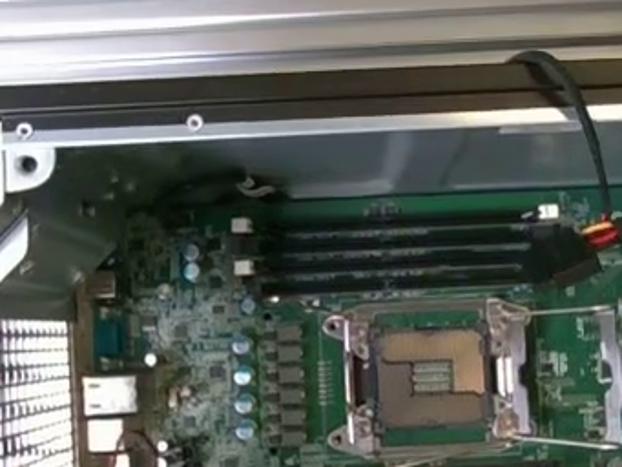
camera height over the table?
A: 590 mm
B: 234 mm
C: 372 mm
C
